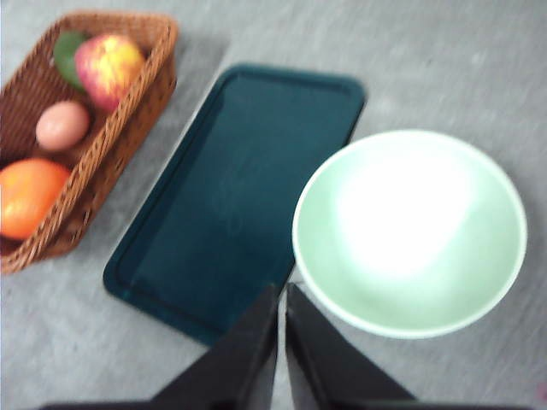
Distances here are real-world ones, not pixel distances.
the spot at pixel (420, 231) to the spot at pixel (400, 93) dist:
13.1 centimetres
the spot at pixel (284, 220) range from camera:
32.1 centimetres
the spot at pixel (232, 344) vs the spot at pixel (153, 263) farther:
the spot at pixel (153, 263)
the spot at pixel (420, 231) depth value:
29.0 centimetres
